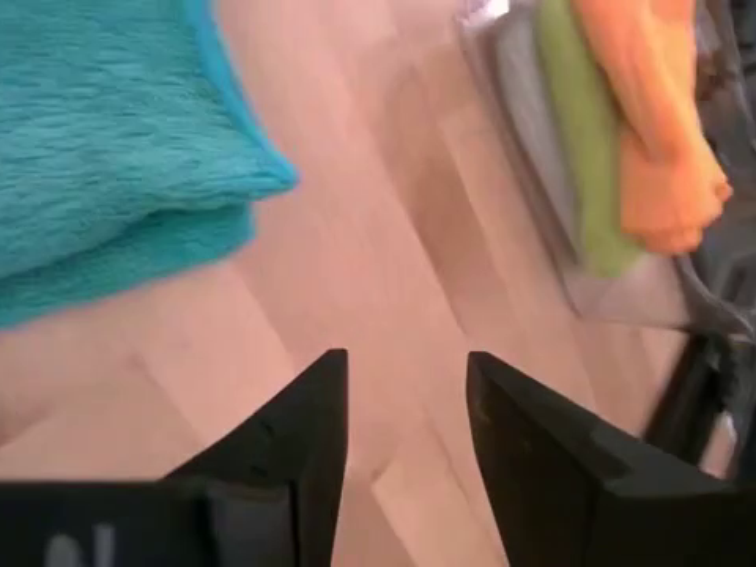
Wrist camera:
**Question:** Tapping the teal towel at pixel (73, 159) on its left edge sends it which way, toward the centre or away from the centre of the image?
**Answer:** toward the centre

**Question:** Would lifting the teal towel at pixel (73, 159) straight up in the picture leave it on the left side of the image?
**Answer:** yes

